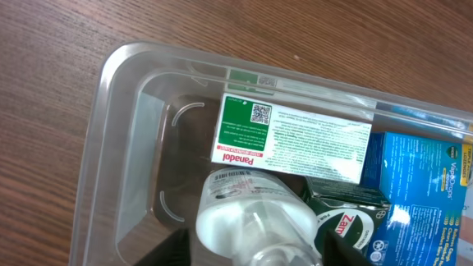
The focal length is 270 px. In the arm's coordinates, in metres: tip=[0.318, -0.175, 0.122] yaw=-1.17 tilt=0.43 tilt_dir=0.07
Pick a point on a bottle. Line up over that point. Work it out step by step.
Bottle: at (255, 221)
Spot straight below the gripper: (254, 242)
Gap right in the picture ≈ 0.004 m
Gap up in the picture ≈ 0.001 m
Picture right, in the arm's axes = (cos(yaw), sin(yaw)) = (cos(-1.17), sin(-1.17)) = (0.390, -0.921)
Picture up, in the arm's axes = (-sin(yaw), cos(yaw)) = (0.921, 0.390)
Move = gap right × picture right + gap up × picture up = 0.004 × (0.390, -0.921) + 0.001 × (0.921, 0.390) = (0.002, -0.003) m
Target = tip + move = (0.318, -0.175) + (0.002, -0.003) = (0.320, -0.178) m
Length of the move = √(0.002² + (-0.003)²) = 0.004 m
Lined up before the move (within 0.02 m)? 0.004 < 0.02, so yes
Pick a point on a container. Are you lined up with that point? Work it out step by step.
Container: at (144, 105)
Spot straight below the gripper: (254, 242)
Gap right in the picture ≈ -0.058 m
Gap up in the picture ≈ 0.056 m
Picture right, in the arm's axes = (cos(yaw), sin(yaw)) = (cos(-1.17), sin(-1.17)) = (0.390, -0.921)
Picture up, in the arm's axes = (-sin(yaw), cos(yaw)) = (0.921, 0.390)
Move = gap right × picture right + gap up × picture up = -0.058 × (0.390, -0.921) + 0.056 × (0.921, 0.390) = (0.029, 0.075) m
Target = tip + move = (0.318, -0.175) + (0.029, 0.075) = (0.347, -0.100) m
Length of the move = √(0.029² + 0.075²) = 0.080 m
Lined up (within 0.02 m)? 0.080 ≥ 0.02, so no
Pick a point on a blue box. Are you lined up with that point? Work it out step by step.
Blue box: at (416, 168)
Spot straight below the gripper: (254, 242)
Gap right in the picture ≈ 0.141 m
Gap up in the picture ≈ 0.013 m
Picture right, in the arm's axes = (cos(yaw), sin(yaw)) = (cos(-1.17), sin(-1.17)) = (0.390, -0.921)
Picture up, in the arm's axes = (-sin(yaw), cos(yaw)) = (0.921, 0.390)
Move = gap right × picture right + gap up × picture up = 0.141 × (0.390, -0.921) + 0.013 × (0.921, 0.390) = (0.067, -0.125) m
Target = tip + move = (0.318, -0.175) + (0.067, -0.125) = (0.385, -0.300) m
Length of the move = √(0.067² + (-0.125)²) = 0.142 m
Lined up (within 0.02 m)? 0.142 ≥ 0.02, so no
